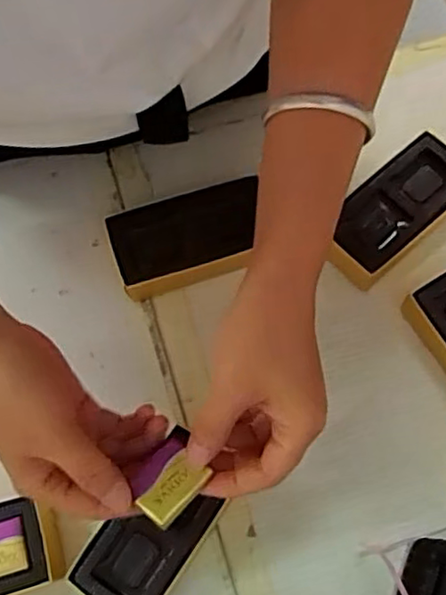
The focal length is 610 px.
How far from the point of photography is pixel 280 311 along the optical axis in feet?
0.97

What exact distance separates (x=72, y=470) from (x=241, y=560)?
149mm

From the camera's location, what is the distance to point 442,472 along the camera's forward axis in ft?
1.24

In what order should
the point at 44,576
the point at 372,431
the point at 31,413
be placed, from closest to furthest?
the point at 31,413 < the point at 44,576 < the point at 372,431

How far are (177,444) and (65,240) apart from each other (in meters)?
0.21

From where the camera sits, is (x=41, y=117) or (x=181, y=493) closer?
(x=181, y=493)

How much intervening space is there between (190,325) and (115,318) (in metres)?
0.06

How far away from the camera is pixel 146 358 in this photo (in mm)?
429

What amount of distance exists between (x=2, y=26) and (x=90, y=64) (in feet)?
0.14

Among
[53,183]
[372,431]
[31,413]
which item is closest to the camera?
[31,413]

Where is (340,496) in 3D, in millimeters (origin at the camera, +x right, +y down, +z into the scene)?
(77, 131, 386)

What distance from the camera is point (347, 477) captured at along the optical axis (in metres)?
0.39

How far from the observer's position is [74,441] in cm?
29.3

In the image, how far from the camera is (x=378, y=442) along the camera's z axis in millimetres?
395

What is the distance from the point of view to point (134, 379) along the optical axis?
0.42m

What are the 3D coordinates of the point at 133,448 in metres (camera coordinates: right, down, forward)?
(-0.050, 0.085, 0.338)

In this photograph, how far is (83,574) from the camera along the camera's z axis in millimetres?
354

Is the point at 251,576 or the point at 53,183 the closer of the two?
the point at 251,576

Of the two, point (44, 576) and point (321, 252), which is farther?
point (44, 576)

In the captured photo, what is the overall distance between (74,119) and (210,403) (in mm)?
194

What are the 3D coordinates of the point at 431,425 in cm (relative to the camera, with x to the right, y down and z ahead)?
(13.9, 8.5, 39.3)

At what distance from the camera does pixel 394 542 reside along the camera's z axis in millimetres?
367

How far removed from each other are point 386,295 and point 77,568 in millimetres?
275
